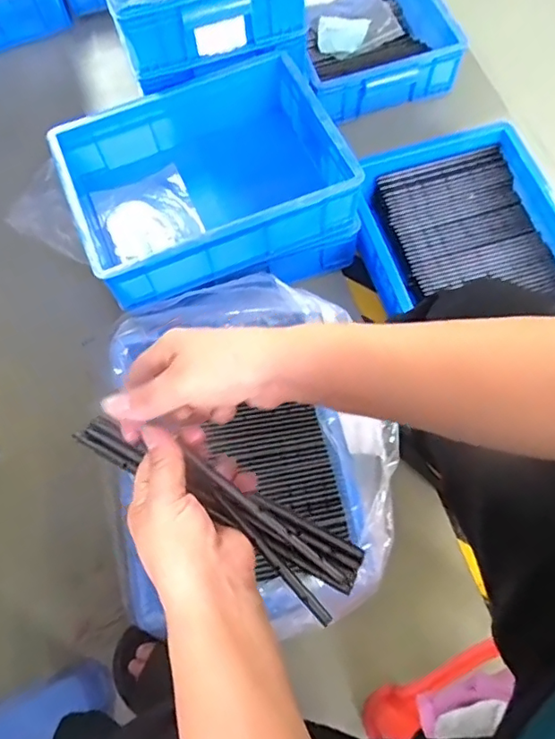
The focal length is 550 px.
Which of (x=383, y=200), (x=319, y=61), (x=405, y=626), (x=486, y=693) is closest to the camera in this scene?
(x=486, y=693)

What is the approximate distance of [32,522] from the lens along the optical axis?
2.891 ft

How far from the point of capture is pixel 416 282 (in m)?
0.92

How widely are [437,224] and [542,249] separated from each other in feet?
0.61

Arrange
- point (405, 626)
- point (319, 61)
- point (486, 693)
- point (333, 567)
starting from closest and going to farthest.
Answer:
point (333, 567) < point (486, 693) < point (405, 626) < point (319, 61)

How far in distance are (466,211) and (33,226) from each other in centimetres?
75.1

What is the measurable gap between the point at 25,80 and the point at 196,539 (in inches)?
52.98

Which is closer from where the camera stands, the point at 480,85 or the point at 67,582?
the point at 67,582

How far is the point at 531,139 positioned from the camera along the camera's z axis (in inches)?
45.86

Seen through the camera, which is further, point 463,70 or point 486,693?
point 463,70

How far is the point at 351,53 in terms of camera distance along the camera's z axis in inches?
46.85

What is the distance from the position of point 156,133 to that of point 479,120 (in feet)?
2.33

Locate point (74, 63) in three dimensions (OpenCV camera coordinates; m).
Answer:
(-0.461, -0.695, 1.256)

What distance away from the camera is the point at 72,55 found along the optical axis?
4.158 ft

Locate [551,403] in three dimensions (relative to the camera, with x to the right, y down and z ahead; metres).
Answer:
(0.165, 0.021, 0.333)

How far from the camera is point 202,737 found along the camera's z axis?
0.982 feet

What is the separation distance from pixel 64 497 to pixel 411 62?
3.392ft

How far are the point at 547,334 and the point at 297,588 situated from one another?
224 millimetres

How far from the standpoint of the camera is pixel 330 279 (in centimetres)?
98.5

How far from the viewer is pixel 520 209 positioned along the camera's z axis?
0.98 metres

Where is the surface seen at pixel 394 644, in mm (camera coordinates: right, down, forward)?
(165, 389, 782)

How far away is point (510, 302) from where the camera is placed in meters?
0.44

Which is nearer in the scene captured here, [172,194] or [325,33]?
[172,194]
